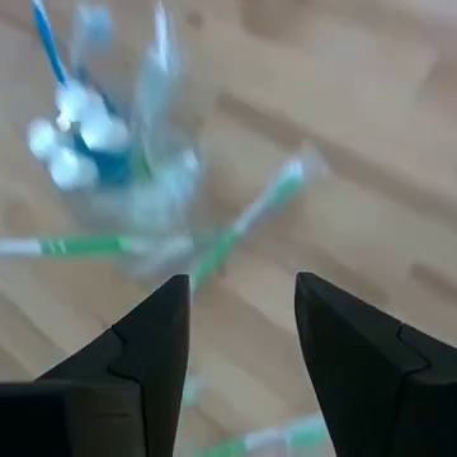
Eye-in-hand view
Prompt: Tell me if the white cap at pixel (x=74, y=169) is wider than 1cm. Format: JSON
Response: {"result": true}

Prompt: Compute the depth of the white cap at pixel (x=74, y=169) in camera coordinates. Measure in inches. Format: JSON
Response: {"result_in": 10.1}

